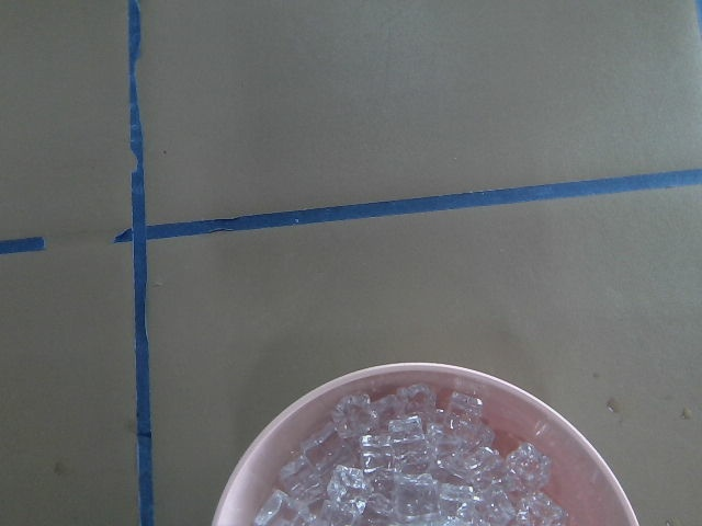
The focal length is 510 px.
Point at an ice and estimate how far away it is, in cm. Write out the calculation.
Pixel: (354, 419)
Opposite edges: (335, 423), (370, 409)
Span in the image = √((370 - 335)² + (423 - 409)²) = 38 px
Physical span ≈ 2.2 cm
Depth = focal length · physical span / span in the image = 510 · 2.2 / 38 = 29.5 cm
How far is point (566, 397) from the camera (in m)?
0.327
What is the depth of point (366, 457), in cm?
29.1
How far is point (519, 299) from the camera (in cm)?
33.6
